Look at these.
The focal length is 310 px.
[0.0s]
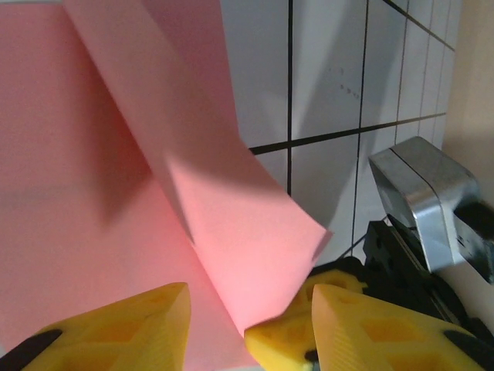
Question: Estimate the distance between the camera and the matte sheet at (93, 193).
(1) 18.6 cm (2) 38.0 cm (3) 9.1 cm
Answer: 3

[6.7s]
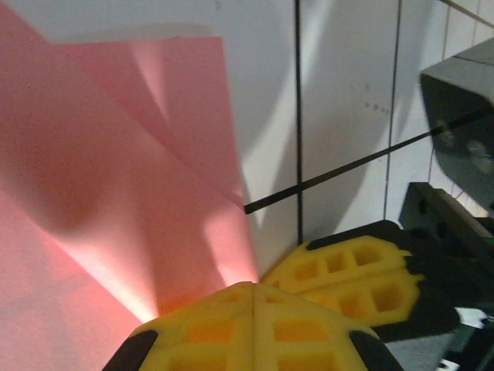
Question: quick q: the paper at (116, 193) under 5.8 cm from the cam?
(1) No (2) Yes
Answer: 1

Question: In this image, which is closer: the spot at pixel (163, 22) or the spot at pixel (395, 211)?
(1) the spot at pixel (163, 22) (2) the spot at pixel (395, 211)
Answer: 1

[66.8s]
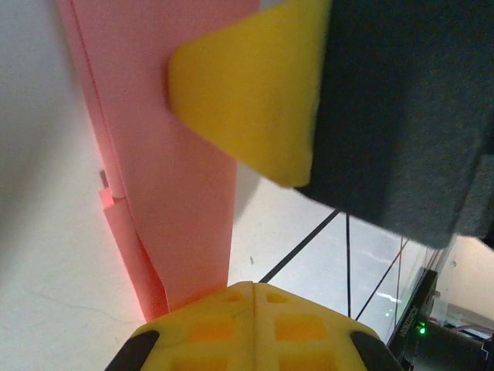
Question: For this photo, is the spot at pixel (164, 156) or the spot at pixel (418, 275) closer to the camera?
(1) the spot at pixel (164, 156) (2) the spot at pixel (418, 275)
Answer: 1

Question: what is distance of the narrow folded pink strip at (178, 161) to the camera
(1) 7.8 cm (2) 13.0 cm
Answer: 1

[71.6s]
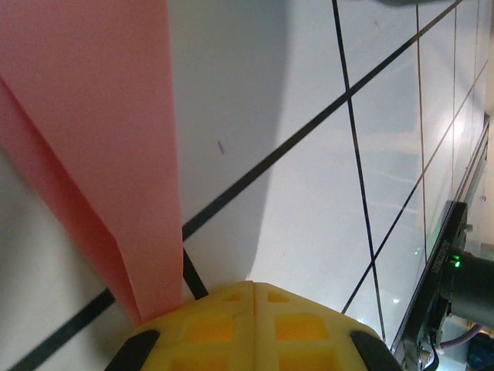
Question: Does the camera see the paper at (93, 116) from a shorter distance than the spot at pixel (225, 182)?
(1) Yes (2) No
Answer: 1

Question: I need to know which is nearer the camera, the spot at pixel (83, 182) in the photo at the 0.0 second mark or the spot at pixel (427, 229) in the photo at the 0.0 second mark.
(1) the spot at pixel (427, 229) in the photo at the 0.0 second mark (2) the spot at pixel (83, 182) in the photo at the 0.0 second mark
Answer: 2

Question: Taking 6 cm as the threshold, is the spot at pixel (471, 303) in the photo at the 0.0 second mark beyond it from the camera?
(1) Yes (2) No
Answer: 1

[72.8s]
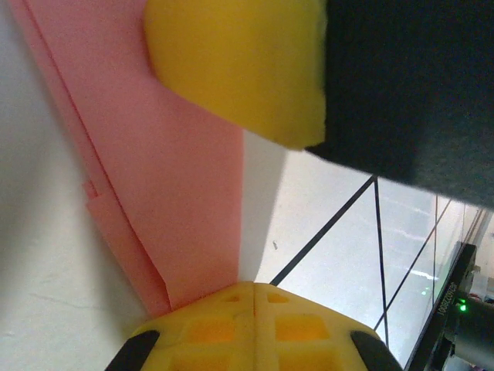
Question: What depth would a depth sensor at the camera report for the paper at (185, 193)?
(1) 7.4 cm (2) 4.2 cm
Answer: 1

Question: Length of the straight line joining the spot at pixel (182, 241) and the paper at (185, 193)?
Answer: 1.2 cm

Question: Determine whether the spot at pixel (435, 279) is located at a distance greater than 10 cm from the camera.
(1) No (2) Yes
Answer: 2

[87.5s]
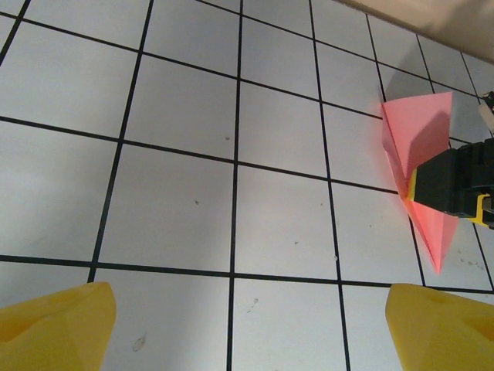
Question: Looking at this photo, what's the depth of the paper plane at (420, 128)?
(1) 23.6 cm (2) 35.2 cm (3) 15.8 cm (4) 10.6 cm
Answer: 2

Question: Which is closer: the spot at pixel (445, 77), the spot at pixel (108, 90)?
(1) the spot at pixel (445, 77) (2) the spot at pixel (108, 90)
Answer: 2

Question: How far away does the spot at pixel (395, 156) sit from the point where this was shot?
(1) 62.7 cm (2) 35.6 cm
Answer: 2

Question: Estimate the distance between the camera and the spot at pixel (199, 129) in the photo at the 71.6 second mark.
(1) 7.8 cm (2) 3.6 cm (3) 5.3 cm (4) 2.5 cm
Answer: 1

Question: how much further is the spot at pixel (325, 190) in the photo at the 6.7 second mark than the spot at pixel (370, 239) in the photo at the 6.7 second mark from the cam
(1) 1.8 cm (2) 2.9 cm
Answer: 2

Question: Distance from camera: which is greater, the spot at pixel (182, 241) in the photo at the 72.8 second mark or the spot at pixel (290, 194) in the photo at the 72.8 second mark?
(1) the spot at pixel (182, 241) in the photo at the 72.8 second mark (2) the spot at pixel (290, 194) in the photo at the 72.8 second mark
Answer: 2

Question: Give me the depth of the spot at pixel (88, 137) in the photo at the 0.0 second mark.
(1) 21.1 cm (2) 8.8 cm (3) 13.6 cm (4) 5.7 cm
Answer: 2

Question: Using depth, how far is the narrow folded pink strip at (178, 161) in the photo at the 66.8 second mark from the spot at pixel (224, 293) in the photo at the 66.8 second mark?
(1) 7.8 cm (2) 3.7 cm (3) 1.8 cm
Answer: 2

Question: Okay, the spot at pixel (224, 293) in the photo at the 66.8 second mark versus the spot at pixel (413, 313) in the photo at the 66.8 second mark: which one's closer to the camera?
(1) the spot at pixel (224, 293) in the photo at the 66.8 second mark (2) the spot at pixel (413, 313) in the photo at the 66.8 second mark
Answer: 1

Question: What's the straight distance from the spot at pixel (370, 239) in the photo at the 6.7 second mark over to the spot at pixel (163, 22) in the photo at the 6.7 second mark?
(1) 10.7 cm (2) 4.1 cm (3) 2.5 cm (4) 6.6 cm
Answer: 1

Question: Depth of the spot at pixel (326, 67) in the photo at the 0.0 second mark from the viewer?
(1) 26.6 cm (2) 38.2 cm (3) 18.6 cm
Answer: 3

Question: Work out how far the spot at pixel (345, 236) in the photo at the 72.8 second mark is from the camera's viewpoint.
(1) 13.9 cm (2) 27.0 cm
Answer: 1

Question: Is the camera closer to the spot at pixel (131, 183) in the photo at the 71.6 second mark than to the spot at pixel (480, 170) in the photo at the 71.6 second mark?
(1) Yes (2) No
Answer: 1

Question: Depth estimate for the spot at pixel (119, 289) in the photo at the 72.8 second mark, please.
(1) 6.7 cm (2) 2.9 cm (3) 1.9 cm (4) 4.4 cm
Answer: 1

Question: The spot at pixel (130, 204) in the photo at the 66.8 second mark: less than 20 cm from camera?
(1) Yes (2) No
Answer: 1

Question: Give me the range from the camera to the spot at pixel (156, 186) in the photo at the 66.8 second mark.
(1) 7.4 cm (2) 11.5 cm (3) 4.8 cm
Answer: 1

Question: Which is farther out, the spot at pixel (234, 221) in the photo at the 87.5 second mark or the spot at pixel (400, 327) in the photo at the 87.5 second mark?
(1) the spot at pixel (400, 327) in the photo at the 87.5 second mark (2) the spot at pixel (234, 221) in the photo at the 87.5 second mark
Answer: 2

